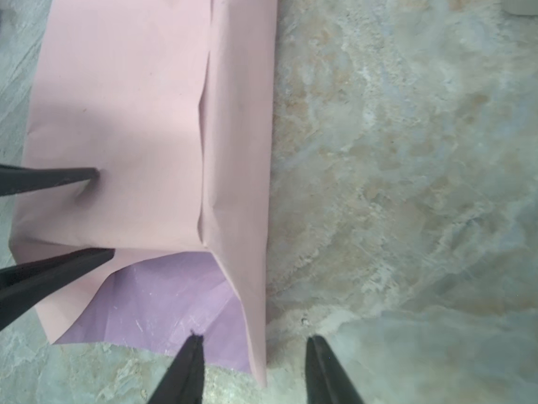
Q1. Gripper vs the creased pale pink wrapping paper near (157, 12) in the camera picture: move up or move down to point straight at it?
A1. Up, as the camera sees it.

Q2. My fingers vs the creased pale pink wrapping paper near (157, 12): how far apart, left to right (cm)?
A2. Probably 5.9 centimeters left.

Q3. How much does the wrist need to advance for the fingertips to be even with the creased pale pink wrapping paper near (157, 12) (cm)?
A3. It's 13.5 centimeters.

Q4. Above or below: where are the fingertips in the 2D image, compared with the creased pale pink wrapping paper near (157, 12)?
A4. The fingertips appear below the creased pale pink wrapping paper near (157, 12) in the 2D image.

